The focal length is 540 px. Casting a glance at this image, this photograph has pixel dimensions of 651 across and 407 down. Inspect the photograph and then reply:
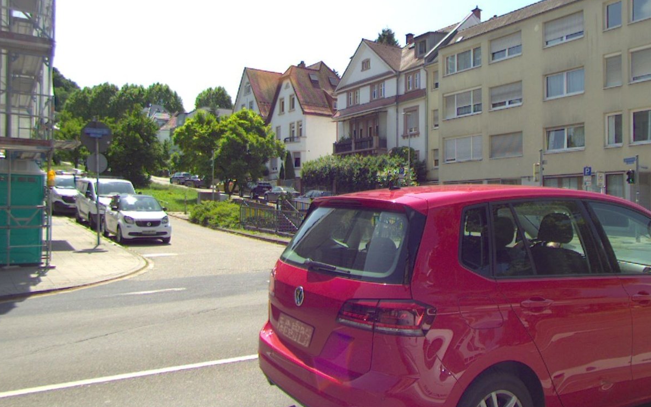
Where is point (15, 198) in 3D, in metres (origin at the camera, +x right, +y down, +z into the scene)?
(-6.74, -0.11, 11.72)

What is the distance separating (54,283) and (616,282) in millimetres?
8780

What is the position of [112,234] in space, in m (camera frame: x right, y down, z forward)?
(-7.51, 1.03, 19.02)

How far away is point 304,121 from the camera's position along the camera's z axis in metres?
58.5

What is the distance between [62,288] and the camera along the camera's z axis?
8.97 meters

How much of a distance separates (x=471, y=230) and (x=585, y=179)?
2529cm

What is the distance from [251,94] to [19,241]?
59.8m

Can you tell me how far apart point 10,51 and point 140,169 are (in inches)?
1610

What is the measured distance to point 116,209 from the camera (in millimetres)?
17570

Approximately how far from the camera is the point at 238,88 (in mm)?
72721

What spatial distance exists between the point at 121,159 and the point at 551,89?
3572 centimetres

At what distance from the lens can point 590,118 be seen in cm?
2881

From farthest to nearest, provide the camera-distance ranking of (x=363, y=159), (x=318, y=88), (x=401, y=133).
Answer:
(x=318, y=88), (x=401, y=133), (x=363, y=159)

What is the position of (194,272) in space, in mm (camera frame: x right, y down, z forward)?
(-2646, 1338, 10923)

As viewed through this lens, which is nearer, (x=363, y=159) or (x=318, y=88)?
(x=363, y=159)

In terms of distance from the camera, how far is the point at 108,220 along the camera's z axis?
18116 mm

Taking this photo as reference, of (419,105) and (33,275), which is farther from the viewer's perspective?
(419,105)

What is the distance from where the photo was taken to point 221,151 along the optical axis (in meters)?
34.2

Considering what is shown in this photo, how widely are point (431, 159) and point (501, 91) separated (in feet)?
32.4

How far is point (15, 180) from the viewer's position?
11.7 metres

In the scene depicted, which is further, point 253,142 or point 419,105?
point 419,105

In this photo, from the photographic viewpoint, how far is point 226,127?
1336 inches

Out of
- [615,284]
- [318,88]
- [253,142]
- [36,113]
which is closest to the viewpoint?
[615,284]
